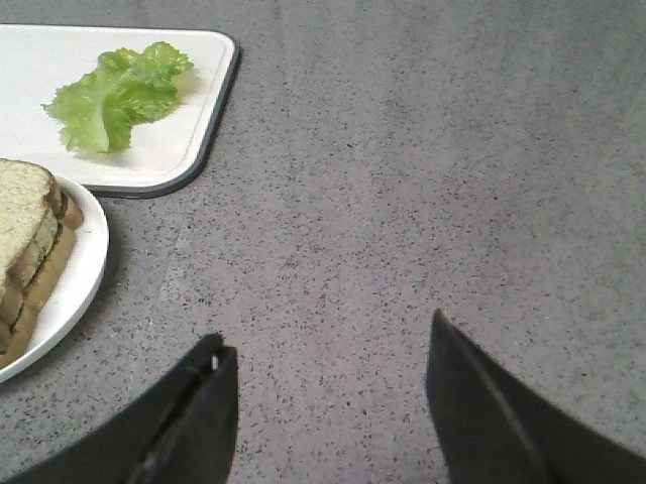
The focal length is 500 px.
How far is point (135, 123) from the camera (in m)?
0.44
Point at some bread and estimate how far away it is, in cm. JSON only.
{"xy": [41, 217], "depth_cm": 32.1}
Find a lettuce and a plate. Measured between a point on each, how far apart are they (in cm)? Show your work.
Lettuce: pixel (128, 91), depth ≈ 43.7 cm
Plate: pixel (79, 281), depth ≈ 32.9 cm
Offset in the image plane ≈ 15.6 cm
Depth offset = 43.7 - 32.9 = 10.8 cm
Distance = sqrt(offset in the image plane^2 + depth offset^2) = sqrt(15.6^2 + 10.8^2) = 19.0 cm
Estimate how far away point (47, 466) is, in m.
0.07
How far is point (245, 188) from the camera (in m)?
0.39
